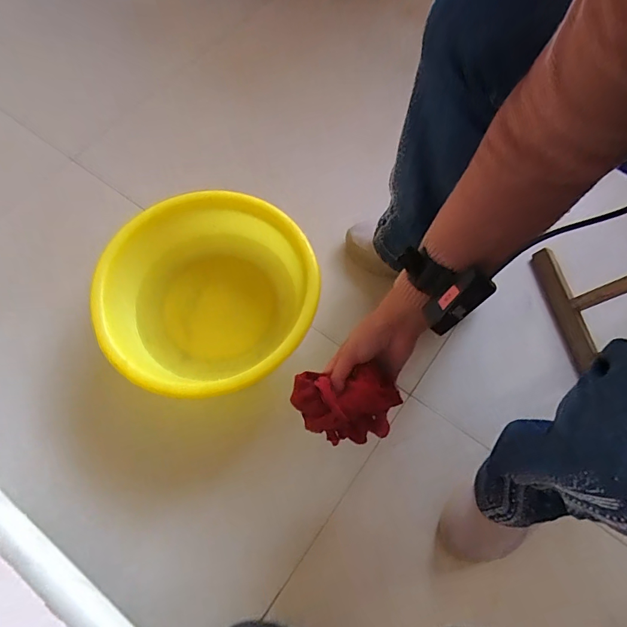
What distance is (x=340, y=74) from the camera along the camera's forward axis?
1.364 meters

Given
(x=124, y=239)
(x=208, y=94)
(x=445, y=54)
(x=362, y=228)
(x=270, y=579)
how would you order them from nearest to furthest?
(x=445, y=54), (x=270, y=579), (x=124, y=239), (x=362, y=228), (x=208, y=94)

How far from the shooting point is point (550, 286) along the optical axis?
0.700 m

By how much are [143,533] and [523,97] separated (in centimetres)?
69.8

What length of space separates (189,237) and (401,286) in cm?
39.8

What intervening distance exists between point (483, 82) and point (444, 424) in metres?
0.475

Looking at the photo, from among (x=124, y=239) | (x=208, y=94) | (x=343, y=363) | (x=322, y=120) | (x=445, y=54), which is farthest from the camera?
(x=322, y=120)

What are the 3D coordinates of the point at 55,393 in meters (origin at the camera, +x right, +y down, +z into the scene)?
(-0.405, 0.127, 0.673)

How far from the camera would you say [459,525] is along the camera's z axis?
581 mm

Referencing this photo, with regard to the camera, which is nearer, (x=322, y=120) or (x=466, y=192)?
(x=466, y=192)

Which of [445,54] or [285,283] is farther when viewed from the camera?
[285,283]

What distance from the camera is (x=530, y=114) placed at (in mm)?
331

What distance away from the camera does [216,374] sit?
678 mm

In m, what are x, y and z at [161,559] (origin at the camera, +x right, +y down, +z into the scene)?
(-0.216, 0.348, 0.607)

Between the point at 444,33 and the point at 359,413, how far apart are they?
37.4cm

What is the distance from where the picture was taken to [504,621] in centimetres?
63.2

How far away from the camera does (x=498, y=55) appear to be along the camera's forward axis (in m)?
0.357

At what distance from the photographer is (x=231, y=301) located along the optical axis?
73.2 centimetres

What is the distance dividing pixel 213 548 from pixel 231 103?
1.227m

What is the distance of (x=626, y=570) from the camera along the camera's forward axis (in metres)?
0.627

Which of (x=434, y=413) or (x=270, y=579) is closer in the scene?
(x=270, y=579)

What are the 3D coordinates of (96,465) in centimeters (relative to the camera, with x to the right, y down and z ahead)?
(-33.3, 23.2, 65.5)

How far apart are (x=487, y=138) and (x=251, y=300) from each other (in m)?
0.452
